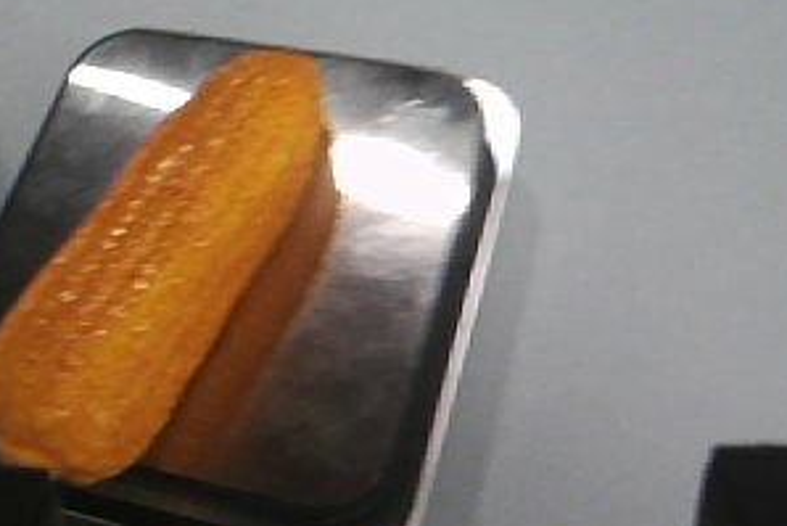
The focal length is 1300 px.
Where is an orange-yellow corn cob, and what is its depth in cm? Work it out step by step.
Location: (77, 379)
Edge pixels: (93, 214), (231, 311)
Size in pixels = sqrt((231 - 93)**2 + (311 - 214)**2) = 169 px
Physical size ~ 4.4 cm
Distance = focal length * physical size / size in pixels = 1300 * 4.4 / 169 = 33.8 cm
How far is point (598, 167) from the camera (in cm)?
40.5
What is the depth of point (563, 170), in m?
0.406
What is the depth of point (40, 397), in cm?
30.8
